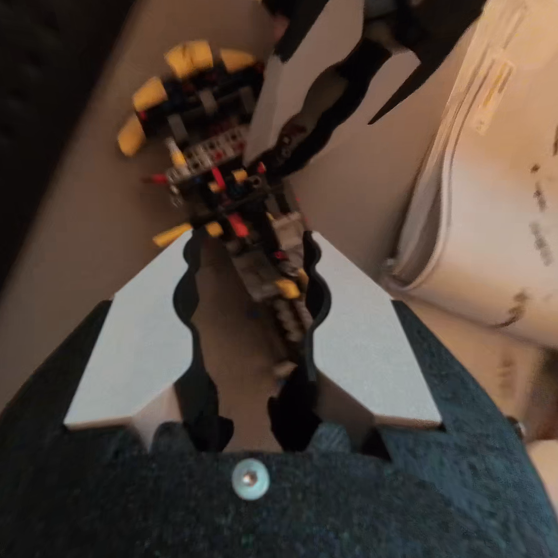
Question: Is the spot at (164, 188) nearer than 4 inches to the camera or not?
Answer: No.

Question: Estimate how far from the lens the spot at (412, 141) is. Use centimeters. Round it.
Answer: 26

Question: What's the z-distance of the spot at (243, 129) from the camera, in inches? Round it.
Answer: 8

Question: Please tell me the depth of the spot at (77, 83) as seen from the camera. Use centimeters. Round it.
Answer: 17

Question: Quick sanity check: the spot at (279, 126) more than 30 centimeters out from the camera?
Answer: No.

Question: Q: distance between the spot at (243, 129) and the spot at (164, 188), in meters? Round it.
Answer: 0.07

